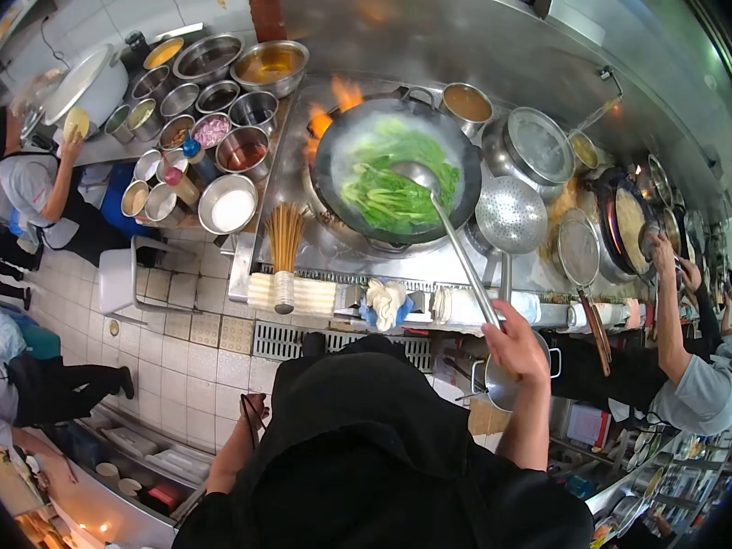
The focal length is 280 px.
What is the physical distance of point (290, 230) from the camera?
720 millimetres

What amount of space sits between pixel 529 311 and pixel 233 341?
1.420 m

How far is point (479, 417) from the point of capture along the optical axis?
141.0 centimetres

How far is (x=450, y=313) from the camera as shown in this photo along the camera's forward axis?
26.77 inches

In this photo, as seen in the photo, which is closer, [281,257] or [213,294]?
[281,257]

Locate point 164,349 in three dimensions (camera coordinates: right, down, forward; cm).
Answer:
(-121.7, 47.5, 135.1)

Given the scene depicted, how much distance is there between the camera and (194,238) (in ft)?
4.728

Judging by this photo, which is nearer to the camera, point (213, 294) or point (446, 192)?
point (446, 192)

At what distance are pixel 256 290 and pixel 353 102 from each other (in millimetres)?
585

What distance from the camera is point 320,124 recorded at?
65.5cm

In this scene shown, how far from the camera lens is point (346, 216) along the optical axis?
0.673 metres

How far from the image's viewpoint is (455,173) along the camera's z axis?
2.392ft

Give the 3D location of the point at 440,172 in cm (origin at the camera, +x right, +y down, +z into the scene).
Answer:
(21.0, -28.3, 73.2)

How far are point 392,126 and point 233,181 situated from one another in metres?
0.474

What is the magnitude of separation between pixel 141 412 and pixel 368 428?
6.366 ft

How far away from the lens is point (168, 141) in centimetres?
68.5

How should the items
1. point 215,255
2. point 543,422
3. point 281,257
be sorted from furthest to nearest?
point 215,255
point 281,257
point 543,422

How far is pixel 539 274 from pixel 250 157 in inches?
40.12

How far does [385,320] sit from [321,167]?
410 mm

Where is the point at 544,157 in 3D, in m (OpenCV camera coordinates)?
(0.617, -0.391, 0.768)

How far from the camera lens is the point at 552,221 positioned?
0.882 m

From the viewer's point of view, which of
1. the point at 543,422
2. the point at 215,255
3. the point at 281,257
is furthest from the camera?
the point at 215,255
